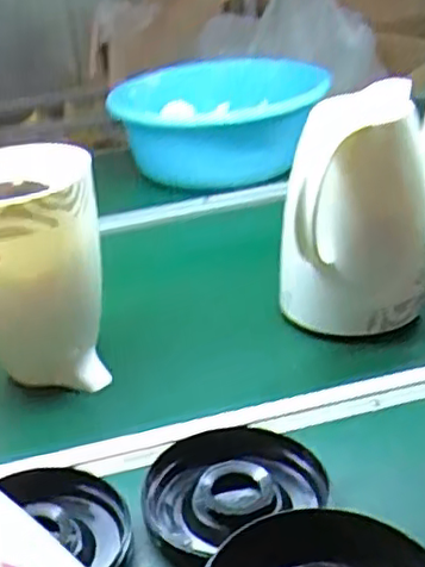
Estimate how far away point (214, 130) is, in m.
1.227
